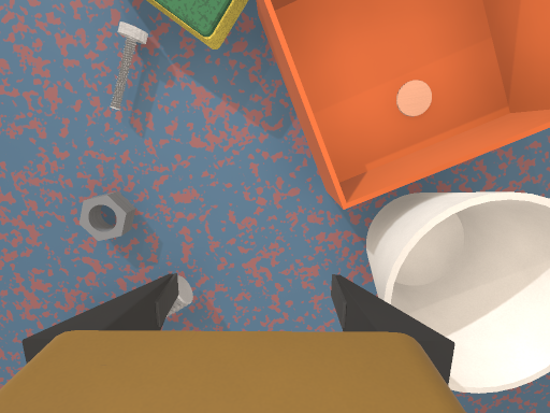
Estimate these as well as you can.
camera to the coin @ <414, 98> distance pls
Answer in centimeters. A rough figure will do. Just the number.
18
Distance of the bin @ <391, 50> from the lens (centimeters)? A rough figure will do. Just the number.
18
How far does the point at <220, 203> lie from the point of view of this shot (centimeters)? A rough figure will do. Just the number.
20
In three-dimensional space, how far apart are the bin @ <391, 50> and the cup @ <471, 279> (centimeters)? A rough figure will do. Just the number.
14
Estimate the distance from the camera to the cup @ <471, 279>. Answer in centimeters. A rough figure will do. Just the number.
19
How far is the nut @ <97, 221> from where the picture was taken (centimeters)? A rough figure will do. Just the number.
20
The bolt @ <128, 56> is how far from the camera (centimeters)? A rough figure will do. Just the number.
17
